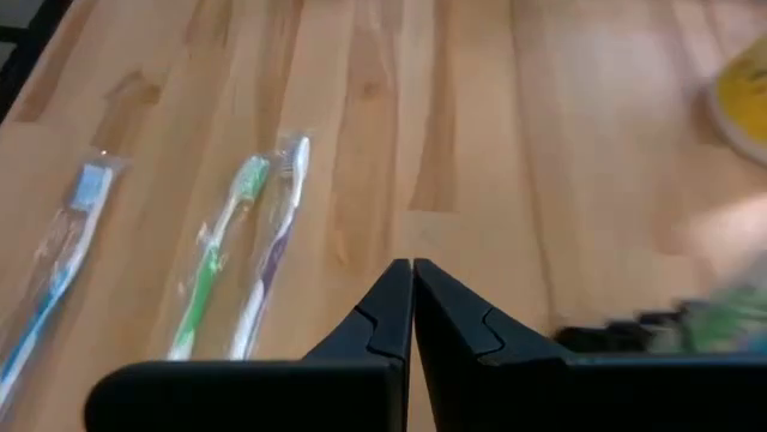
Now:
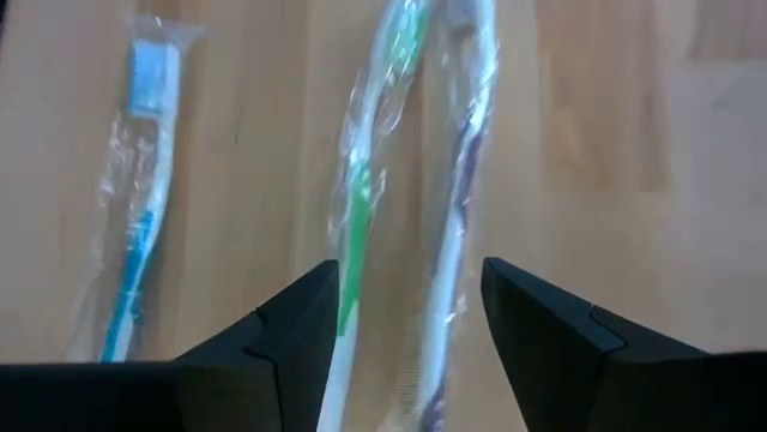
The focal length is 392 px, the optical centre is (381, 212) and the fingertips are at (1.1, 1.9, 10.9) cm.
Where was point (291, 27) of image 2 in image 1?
[188, 166]
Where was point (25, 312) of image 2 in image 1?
out of view
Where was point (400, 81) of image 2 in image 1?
[245, 204]
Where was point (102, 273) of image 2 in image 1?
[22, 303]
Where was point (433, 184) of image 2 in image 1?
[252, 267]
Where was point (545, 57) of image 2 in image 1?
[334, 196]
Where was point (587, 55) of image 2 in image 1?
[354, 201]
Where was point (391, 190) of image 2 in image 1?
[229, 270]
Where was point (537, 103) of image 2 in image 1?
[321, 225]
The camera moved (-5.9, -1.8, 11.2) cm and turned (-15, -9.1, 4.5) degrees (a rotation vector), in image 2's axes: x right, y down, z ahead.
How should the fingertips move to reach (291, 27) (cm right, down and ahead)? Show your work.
Match in image 1: (188, 166)
Lens distortion: small
Without the rotation = (188, 166) rotated by (15, 9.1, -4.5) degrees = (245, 76)
Parallax in y = 76 - 27 = 49 px
Pixels from centre = 76 - 212 = -136 px
Depth = (focal length · move down - pixels from centre · move ahead) / parallax = (392 · (-1.8) - (-136) · 11.2) / 49 = (-705.6 - (-1523.2)) / 49 = 817.6 / 49 = 16.7 cm
Right of the camera = (x - centre x) · depth / focal length = (291 - 381) · 16.7 / 392 = -3.8 cm
Down from the camera = (y - centre y) · depth / focal length = (27 - 212) · 16.7 / 392 = -7.9 cm
Offset = (right, down, depth) - fingertips = (-3.8, -7.9, 16.7) - (1.1, 1.9, 10.9) = (-4.9, -9.8, 5.8) cm
Between the fingers? no
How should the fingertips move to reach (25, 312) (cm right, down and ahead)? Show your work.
Match in image 1: out of view, so can't triangulate
Estimated depth ≈ 14.9 cm
Right of the camera ≈ -13.7 cm
Down from the camera ≈ 3.9 cm
Offset = (right, down, depth) - fingertips = (-13.7, 3.9, 14.9) - (1.1, 1.9, 10.9) = (-14.8, 2.0, 4.0) cm
Between the fingers? no
